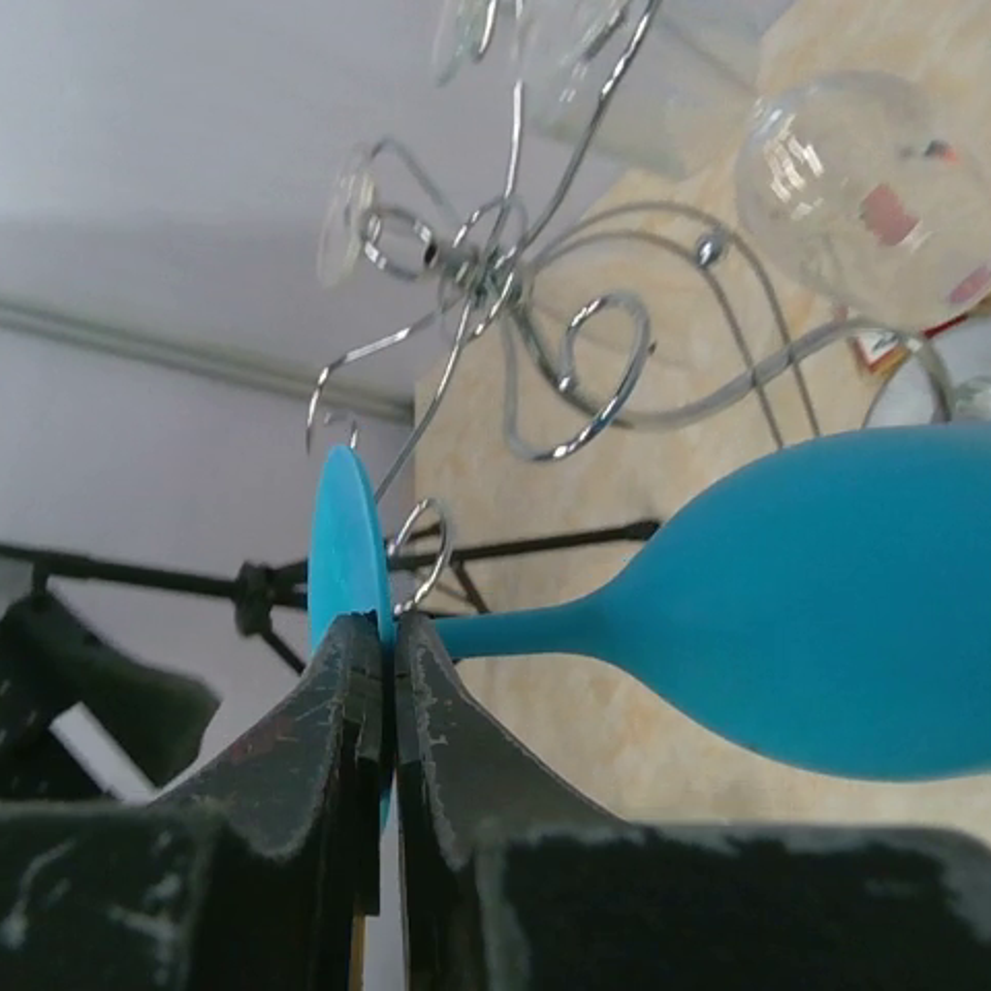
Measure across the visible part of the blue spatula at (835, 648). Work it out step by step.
Real size ≈ 6.8 cm
Endpoints: (818, 440), (846, 778)
Apparent size = √((846 − 818)² + (778 − 440)²) = 339 px
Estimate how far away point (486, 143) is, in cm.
80.3
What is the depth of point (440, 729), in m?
0.092
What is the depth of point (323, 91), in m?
0.752
